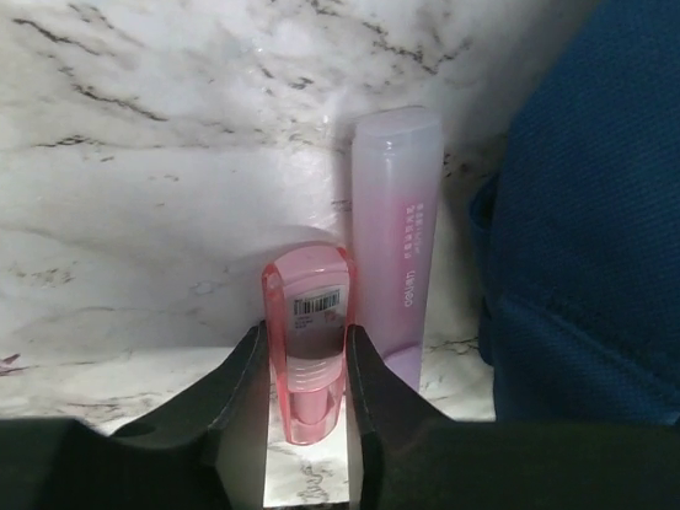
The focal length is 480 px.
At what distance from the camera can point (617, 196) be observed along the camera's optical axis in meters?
0.08

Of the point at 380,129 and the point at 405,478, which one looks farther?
the point at 380,129

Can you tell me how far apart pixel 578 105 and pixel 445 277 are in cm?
8.7

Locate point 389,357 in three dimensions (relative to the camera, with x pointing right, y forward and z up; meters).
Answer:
(0.015, 0.152, -0.032)

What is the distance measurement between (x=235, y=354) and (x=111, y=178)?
49 mm

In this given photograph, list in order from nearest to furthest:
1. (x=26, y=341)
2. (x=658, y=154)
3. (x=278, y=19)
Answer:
(x=658, y=154), (x=278, y=19), (x=26, y=341)

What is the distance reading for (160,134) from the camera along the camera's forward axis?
0.10 metres

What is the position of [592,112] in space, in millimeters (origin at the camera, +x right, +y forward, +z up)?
(42, 82, 24)

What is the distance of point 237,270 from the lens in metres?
0.13

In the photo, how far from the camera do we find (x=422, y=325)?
0.506ft

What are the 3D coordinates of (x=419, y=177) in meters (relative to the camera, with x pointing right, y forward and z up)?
(0.020, 0.120, 0.019)

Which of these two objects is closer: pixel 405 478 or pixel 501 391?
pixel 405 478

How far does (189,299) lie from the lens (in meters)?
0.13

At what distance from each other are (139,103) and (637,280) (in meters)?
0.10

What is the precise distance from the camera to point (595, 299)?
0.09 metres

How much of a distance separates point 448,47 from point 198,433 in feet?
0.33

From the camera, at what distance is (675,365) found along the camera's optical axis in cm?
8.0

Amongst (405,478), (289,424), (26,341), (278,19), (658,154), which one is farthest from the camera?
(289,424)

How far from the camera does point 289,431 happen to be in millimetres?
166

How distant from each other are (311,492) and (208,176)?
0.17 m

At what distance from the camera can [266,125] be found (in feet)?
0.36

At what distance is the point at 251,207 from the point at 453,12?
65 millimetres
